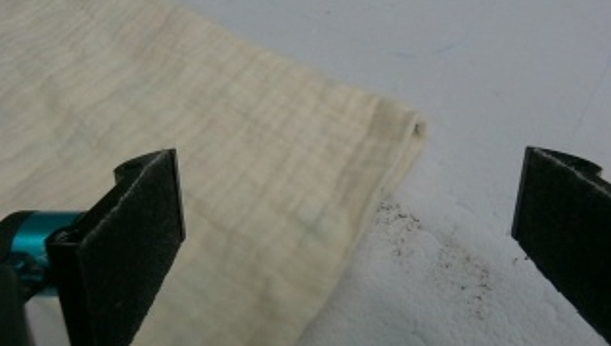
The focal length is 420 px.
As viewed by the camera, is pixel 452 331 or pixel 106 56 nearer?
pixel 452 331

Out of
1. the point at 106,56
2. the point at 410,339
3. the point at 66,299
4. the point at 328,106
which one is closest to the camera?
the point at 66,299

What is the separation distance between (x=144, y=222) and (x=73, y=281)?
0.070 ft

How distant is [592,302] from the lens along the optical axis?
0.077 meters

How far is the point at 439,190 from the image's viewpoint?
17.0 cm

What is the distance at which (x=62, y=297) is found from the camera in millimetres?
64

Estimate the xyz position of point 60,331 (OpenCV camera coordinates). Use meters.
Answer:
(-0.075, 0.049, 0.129)

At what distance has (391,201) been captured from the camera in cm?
16.7

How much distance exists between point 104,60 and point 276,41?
0.094 metres

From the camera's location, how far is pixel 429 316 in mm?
140

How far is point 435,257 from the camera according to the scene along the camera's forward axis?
15.2 centimetres

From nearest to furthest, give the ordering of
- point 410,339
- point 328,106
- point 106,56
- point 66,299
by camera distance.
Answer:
point 66,299 < point 410,339 < point 328,106 < point 106,56

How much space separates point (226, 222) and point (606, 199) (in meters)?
0.122

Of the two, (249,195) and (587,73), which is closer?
(249,195)

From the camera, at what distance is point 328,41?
23.0 centimetres

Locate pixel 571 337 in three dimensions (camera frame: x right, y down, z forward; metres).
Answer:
(0.085, 0.053, 0.135)

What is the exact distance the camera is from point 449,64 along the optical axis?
8.58 inches

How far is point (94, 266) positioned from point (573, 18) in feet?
0.932

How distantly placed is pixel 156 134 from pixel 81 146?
0.033m

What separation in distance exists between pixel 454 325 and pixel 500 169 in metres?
0.073

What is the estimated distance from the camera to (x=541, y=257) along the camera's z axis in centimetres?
9.1

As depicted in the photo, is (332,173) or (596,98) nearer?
(332,173)

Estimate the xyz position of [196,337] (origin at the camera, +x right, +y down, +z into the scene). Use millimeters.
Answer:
(-35, 53, 136)
